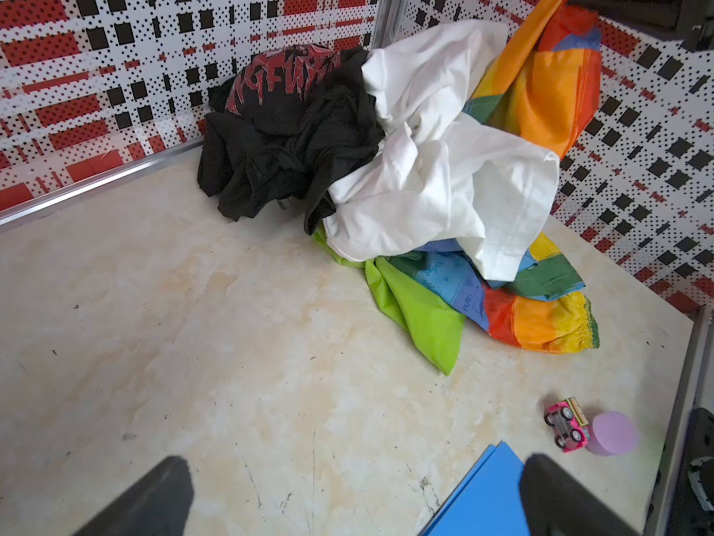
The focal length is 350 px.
Tapping the cloth at (535, 96) on its left edge sends it which way, toward the centre or away from the centre of the image?
away from the centre
Scanning sideways across the image, starting from which edge, left or right, would the cloth at (535, 96) turn up later?
left
